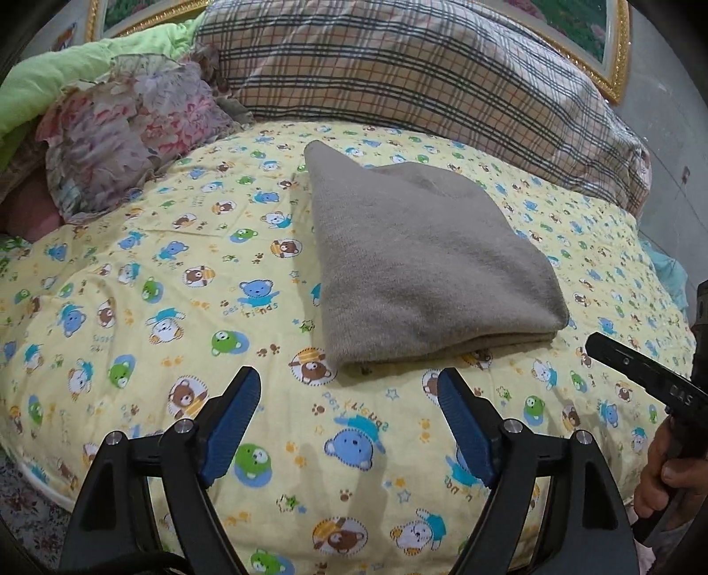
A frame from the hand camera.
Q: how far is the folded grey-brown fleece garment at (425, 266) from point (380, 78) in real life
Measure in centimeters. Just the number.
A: 46.6
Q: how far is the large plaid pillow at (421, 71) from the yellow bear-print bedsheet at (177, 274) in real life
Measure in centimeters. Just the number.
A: 54.9
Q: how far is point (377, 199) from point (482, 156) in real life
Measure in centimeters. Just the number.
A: 41.7
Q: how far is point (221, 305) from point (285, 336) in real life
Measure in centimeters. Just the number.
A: 5.8
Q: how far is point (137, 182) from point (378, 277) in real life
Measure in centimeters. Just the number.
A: 39.2
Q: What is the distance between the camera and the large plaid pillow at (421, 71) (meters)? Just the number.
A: 0.391
